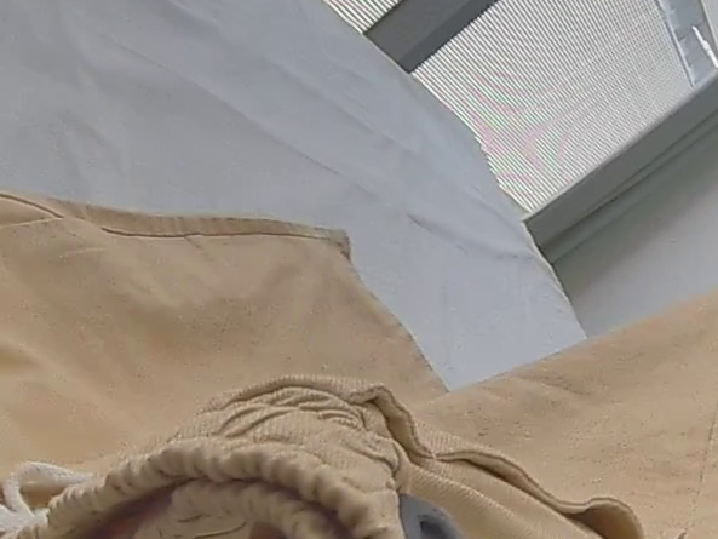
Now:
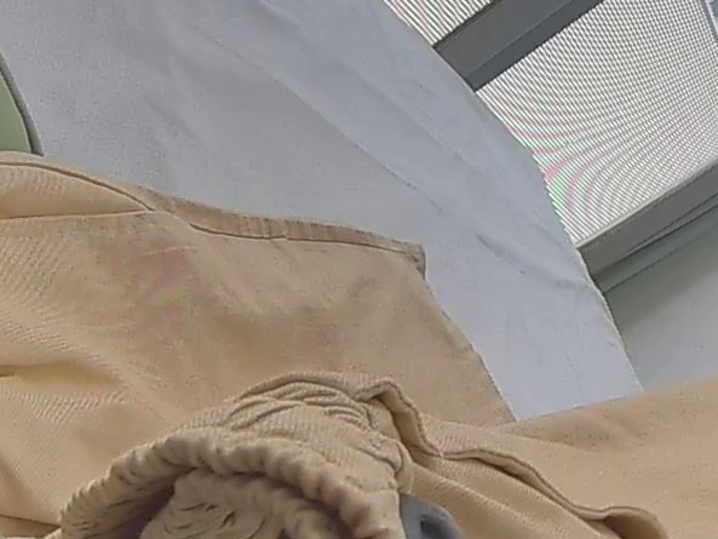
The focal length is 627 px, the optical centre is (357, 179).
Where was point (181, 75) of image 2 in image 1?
[92, 86]
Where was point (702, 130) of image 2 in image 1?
[647, 91]
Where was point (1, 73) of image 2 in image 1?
out of view
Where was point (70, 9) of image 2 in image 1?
out of view
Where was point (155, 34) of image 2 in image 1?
[65, 49]
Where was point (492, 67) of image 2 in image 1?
[432, 41]
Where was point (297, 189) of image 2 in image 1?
[214, 186]
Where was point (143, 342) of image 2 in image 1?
[54, 341]
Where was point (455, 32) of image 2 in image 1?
[395, 8]
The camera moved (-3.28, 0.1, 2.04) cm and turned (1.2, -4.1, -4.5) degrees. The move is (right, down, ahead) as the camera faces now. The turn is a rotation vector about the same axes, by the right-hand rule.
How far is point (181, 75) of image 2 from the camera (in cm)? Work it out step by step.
Match in image 1: (92, 86)
Lens distortion: too large to triangulate
Depth by eye ≈ 42.7 cm
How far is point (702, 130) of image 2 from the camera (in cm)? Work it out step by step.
Match in image 1: (647, 91)
Lens distortion: too large to triangulate
Depth by eye ≈ 194.5 cm
